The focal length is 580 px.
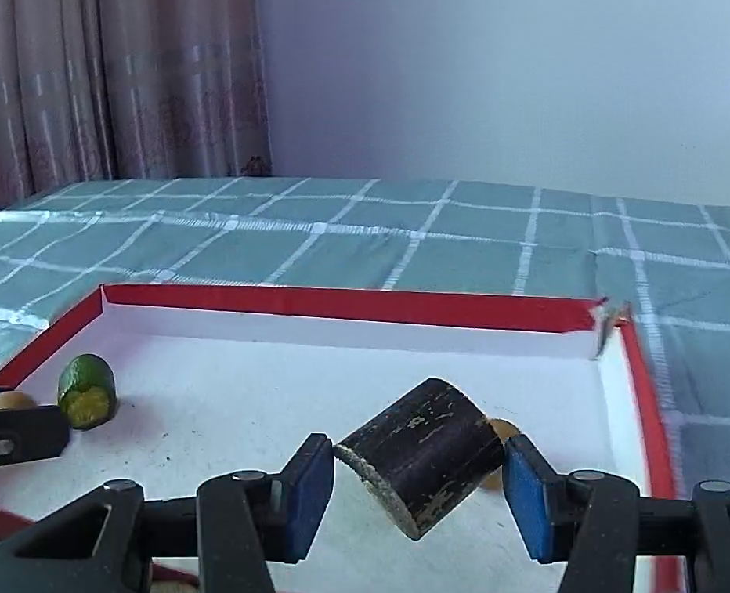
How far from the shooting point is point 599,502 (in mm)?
82

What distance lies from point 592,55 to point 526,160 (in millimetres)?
249

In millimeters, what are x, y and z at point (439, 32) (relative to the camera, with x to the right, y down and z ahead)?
(140, -528, 1082)

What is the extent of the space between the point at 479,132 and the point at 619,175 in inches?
11.43

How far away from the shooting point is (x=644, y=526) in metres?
0.080

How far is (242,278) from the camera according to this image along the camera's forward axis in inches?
17.26

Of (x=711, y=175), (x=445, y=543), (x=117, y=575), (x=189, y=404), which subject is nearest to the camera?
(x=117, y=575)

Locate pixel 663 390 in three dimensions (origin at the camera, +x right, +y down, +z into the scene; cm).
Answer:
(15.7, 5.0, 27.8)

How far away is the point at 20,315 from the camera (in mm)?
401

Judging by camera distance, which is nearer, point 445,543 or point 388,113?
point 445,543

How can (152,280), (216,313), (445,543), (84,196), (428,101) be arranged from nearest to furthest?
1. (445,543)
2. (216,313)
3. (152,280)
4. (84,196)
5. (428,101)

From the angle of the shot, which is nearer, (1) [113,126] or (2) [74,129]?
(2) [74,129]

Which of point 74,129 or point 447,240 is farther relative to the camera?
point 74,129

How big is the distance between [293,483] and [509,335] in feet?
0.743

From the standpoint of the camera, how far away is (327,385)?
30.3 centimetres

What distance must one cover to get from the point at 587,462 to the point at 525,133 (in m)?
0.948

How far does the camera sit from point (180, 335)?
1.166 feet

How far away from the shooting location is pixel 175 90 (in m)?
1.223

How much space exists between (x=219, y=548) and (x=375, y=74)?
123.4cm

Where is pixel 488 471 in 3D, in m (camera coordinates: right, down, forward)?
(0.029, 0.042, 0.135)

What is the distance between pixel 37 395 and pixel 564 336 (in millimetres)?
298

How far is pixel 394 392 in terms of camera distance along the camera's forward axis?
293mm

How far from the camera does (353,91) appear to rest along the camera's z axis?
1241mm
